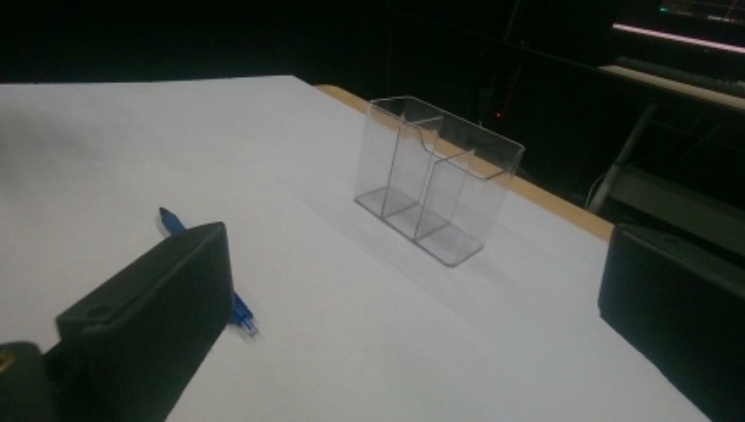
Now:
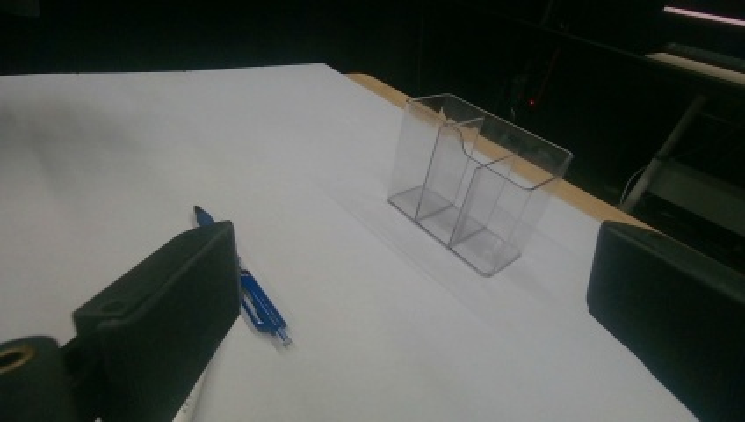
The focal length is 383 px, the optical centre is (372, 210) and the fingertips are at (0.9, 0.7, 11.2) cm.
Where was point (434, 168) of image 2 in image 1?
[397, 167]
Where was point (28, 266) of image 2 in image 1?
out of view
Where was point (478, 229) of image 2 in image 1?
[443, 224]
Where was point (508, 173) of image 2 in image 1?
[468, 169]
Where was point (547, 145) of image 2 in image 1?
[501, 139]
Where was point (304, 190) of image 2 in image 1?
[272, 192]
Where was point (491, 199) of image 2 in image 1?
[451, 193]
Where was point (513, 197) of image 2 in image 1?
[470, 189]
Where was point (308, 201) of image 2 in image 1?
[276, 202]
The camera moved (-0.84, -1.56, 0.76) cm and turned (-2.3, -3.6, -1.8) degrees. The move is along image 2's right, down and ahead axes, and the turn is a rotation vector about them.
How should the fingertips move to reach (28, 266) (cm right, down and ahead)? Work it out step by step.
In image 1: out of view, so can't triangulate
Depth by eye ≈ 24.4 cm
Right of the camera ≈ -22.1 cm
Down from the camera ≈ 3.6 cm
Offset = (right, down, depth) − fingertips = (-22.1, 3.6, 24.4) − (0.9, 0.7, 11.2) = (-23.0, 2.9, 13.2) cm
Between the fingers? no
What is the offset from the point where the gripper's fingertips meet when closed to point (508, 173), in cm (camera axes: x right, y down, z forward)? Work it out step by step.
In image 1: (468, 169)
Lens distortion: small
With the camera's turn undone = (468, 169) rotated by (2.3, 3.6, 1.8) degrees = (496, 156)
Shift in y = 156 − 173 = -17 px
Pixels from centre = 156 − 210 = -54 px
Depth = (focal length × move down − pixels from centre × move ahead) ÷ shift = (383 × (-1.56) − (-54) × 0.76) ÷ (-17) = (-597.48 − (-41.04)) ÷ (-17) = -556.44 ÷ (-17) = 32.7 cm
Right of the camera = (x − centre x) × depth ÷ focal length = (508 − 372) × 32.7 ÷ 383 = 11.6 cm
Down from the camera = (y − centre y) × depth ÷ focal length = (173 − 210) × 32.7 ÷ 383 = -3.2 cm
Offset = (right, down, depth) − fingertips = (11.6, -3.2, 32.7) − (0.9, 0.7, 11.2) = (10.7, -3.9, 21.5) cm
Between the fingers? no
